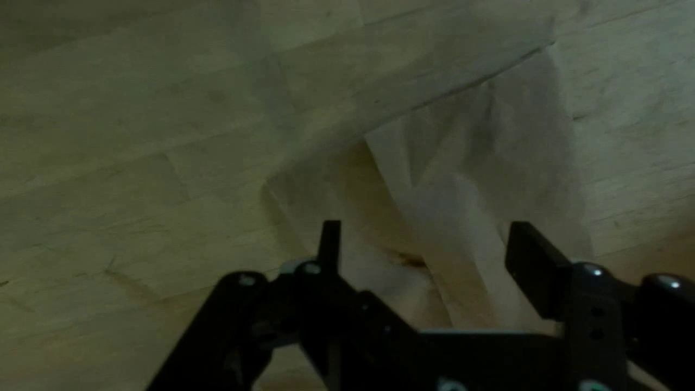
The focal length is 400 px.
How far into the scene is pixel [475, 281], counting from the camera (mm)? Leave out the unit. 195
Depth of pixel [229, 47] from the viewer (mm)? Leave out the unit. 144
Which lies at the greater depth: pixel [411, 277] or pixel [608, 90]? pixel [411, 277]
Would you say pixel [237, 76] lies more than 60 mm from where the camera is? True or false? True
How far back from the lens is pixel [439, 254] (mm)? Leave out the unit. 188
Measure how far pixel [475, 281] and pixel [439, 254] are from each other. Measure in mm. Leave out the unit. 24
